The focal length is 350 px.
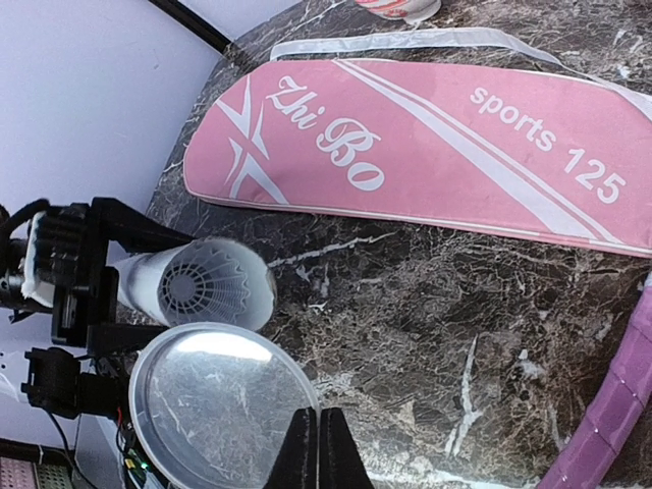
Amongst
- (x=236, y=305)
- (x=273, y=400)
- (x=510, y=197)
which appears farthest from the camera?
(x=236, y=305)

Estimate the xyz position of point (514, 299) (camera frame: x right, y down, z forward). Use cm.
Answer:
(11.4, 3.1, 17.8)

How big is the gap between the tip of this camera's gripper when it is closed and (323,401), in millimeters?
153

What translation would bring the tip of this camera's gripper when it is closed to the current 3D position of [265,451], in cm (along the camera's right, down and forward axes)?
(-1.7, 1.5, 0.6)

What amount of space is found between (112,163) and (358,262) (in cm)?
58.0

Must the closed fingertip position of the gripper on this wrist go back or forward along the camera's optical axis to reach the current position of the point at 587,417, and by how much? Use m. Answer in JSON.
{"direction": "forward", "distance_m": 0.021}

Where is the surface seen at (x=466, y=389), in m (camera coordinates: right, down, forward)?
(0.086, 0.083, 0.177)

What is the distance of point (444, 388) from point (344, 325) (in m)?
0.09

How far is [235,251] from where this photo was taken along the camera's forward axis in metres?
0.21

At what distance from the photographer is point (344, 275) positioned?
26.3 centimetres

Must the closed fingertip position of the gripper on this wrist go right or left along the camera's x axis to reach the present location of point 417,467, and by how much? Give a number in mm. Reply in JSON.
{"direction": "right", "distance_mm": 60}

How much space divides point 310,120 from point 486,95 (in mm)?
192

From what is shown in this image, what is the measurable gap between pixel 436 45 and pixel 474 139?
0.443ft

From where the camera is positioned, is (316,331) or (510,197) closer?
(510,197)

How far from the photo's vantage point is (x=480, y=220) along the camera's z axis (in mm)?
201

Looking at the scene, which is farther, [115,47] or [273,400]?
[115,47]

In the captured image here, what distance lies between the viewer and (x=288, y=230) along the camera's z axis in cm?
32.3

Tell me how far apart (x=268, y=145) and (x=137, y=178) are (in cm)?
39.4

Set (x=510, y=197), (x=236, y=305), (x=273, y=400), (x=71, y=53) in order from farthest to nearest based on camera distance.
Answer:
(x=71, y=53) > (x=236, y=305) > (x=510, y=197) > (x=273, y=400)

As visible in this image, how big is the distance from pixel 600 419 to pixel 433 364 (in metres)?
0.10

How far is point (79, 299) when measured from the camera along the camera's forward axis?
201mm

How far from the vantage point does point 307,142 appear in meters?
0.35

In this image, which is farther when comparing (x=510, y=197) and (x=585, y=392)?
(x=510, y=197)

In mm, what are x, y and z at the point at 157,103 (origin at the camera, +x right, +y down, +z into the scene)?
(-343, -306, 659)

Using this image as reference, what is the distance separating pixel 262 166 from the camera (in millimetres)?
381

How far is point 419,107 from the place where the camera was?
0.25 meters

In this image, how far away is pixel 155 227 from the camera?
0.758 ft
